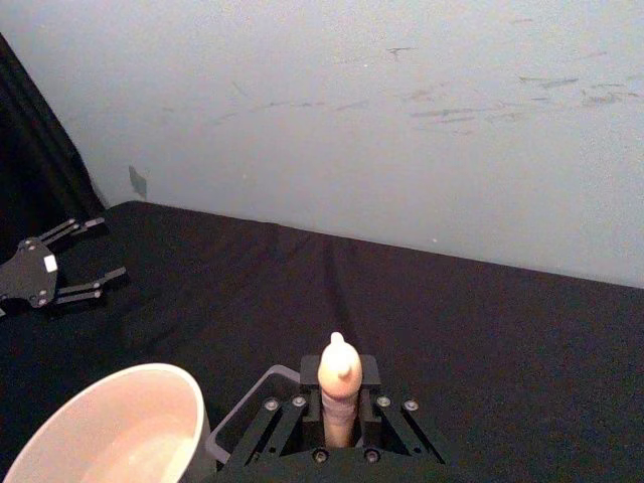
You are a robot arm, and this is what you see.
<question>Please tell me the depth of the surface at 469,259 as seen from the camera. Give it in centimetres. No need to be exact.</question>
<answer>Around 44 centimetres</answer>
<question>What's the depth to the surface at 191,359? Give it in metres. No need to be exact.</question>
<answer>Around 0.40 metres</answer>
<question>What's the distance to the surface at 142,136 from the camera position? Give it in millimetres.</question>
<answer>Around 682 millimetres</answer>
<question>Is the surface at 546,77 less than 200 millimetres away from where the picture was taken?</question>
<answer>No</answer>
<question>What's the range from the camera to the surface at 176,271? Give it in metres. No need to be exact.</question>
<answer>Around 0.55 metres</answer>
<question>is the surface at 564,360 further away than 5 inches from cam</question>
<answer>Yes</answer>
